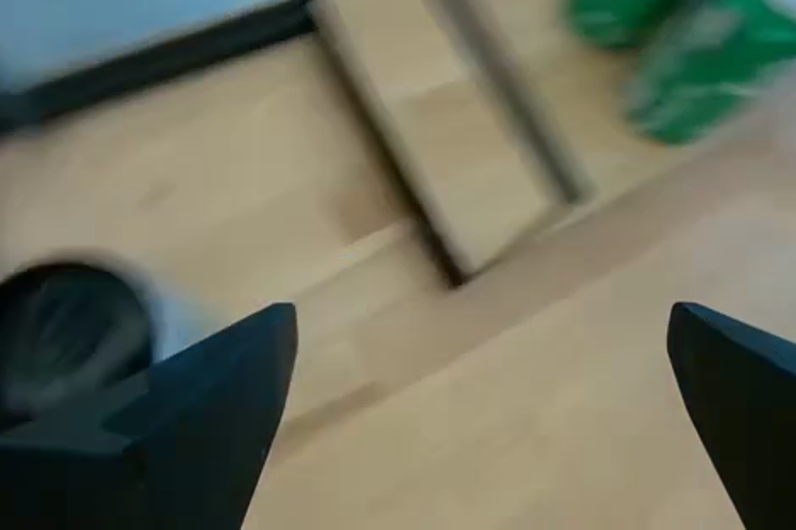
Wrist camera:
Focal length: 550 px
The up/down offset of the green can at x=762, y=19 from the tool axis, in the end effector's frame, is 61 mm up.
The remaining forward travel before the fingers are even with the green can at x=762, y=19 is 170 mm.
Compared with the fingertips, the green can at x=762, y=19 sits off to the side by 143 mm to the right.
